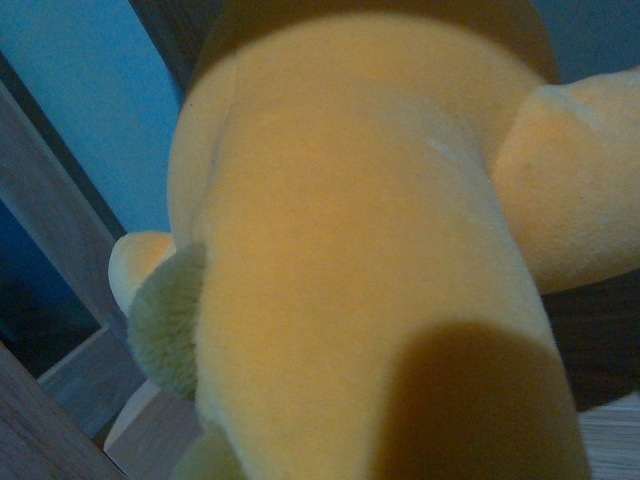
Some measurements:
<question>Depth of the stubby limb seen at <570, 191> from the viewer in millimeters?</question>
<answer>About 82 mm.</answer>
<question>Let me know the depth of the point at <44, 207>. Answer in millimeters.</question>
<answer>About 421 mm.</answer>
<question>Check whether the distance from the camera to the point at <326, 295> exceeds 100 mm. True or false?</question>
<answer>False.</answer>
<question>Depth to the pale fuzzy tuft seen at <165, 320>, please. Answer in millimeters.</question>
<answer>About 71 mm.</answer>
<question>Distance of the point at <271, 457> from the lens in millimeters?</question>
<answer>About 61 mm.</answer>
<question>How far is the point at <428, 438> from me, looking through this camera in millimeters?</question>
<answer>About 61 mm.</answer>
